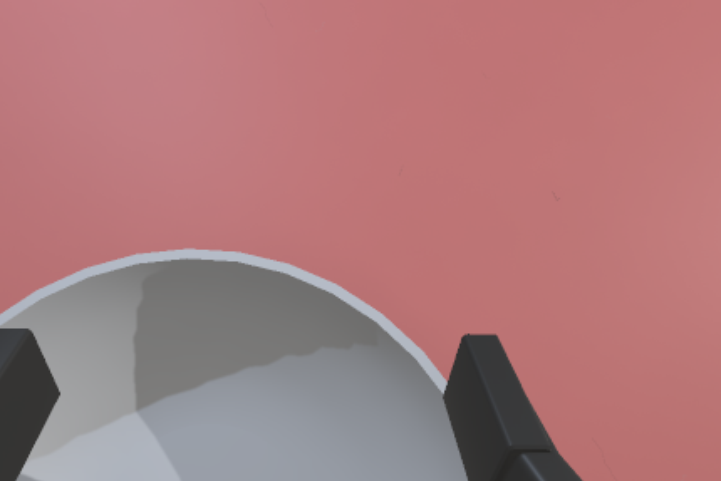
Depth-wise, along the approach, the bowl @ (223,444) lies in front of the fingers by 2 cm.
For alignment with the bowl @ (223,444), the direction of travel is left.
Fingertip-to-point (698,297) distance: 17 cm.
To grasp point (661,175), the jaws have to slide right.
